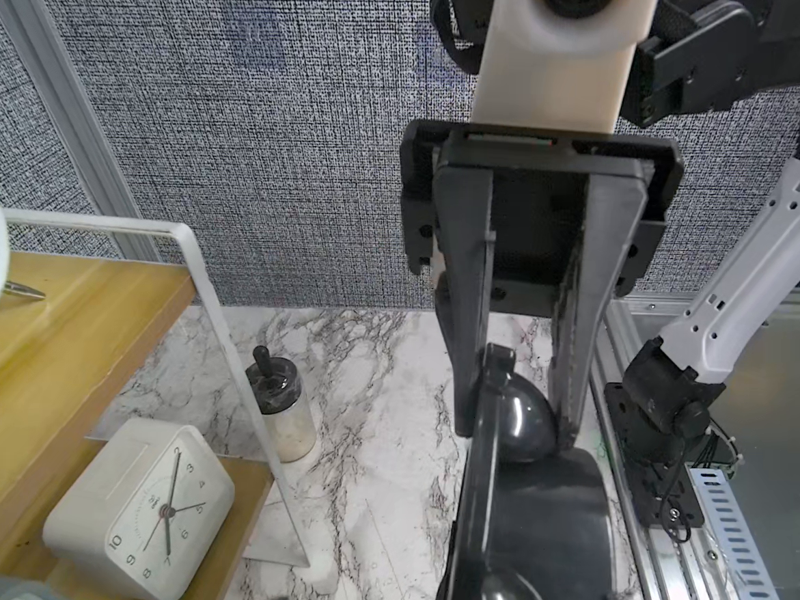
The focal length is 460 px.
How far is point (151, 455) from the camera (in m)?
0.268
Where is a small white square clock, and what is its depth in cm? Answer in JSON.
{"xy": [136, 520], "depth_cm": 25.3}
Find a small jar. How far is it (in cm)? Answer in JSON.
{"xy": [273, 375], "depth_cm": 49.1}
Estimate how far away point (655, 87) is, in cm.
21.6
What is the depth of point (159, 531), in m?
0.269
